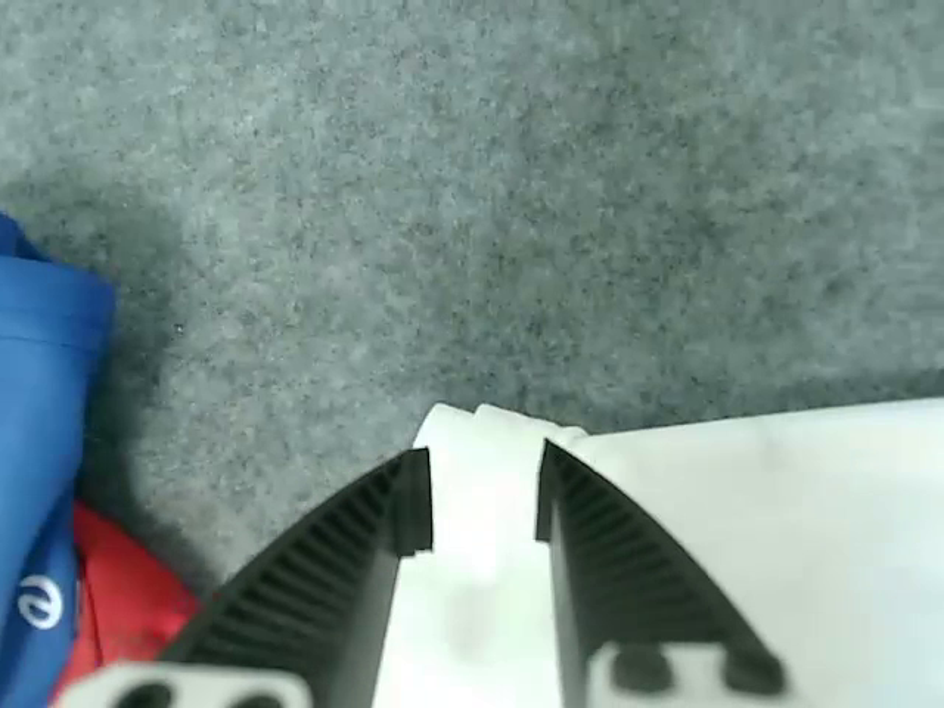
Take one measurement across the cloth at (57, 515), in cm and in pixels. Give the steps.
Real span: about 9.7 cm
Edge pixels: (57, 264), (57, 680)
Span in the image = 680 - 264 = 416 px
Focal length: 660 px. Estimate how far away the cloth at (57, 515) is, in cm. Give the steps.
Depth = focal length * real span / span in the image = 660 * 9.7 / 416 = 15.4 cm
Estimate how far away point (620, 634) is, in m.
0.082
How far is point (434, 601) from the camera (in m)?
0.168
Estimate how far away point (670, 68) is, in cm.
16.3
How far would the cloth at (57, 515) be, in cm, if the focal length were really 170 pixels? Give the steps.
Depth = focal length * real span / span in the image = 170 * 9.7 / 416 = 4.0 cm
